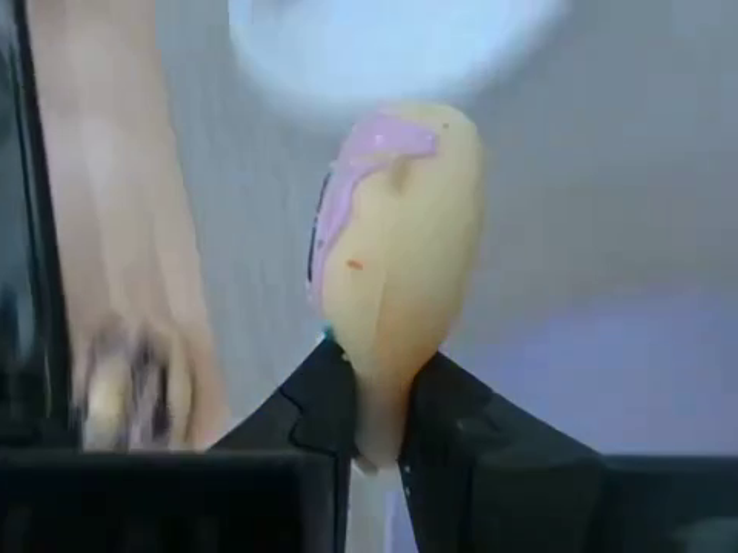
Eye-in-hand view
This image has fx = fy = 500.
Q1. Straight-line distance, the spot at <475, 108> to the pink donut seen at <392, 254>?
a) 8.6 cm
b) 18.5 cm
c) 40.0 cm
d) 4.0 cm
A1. b) 18.5 cm

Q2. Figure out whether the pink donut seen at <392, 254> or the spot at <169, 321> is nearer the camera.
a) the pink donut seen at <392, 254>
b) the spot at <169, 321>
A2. a) the pink donut seen at <392, 254>

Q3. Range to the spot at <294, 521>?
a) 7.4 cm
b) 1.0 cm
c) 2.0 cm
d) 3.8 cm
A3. d) 3.8 cm

